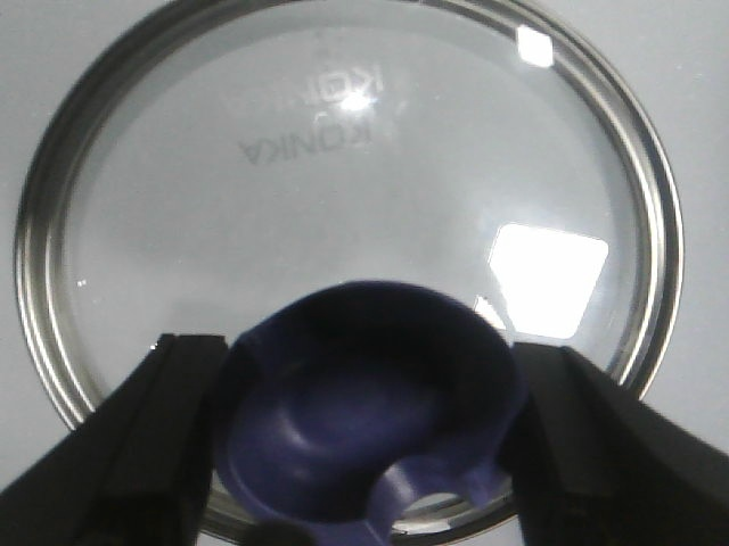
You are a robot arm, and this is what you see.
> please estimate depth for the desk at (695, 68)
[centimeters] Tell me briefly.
14.4 cm or so.
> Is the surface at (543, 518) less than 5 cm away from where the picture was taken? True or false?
false
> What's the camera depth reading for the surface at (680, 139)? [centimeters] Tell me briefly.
Close to 15.1 cm.
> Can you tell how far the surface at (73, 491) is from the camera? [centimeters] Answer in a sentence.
The depth is 7.0 cm.
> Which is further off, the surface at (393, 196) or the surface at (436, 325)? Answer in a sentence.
The surface at (393, 196) sits farther back.
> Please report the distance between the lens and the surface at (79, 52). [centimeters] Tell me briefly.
Depth: 13.7 cm.
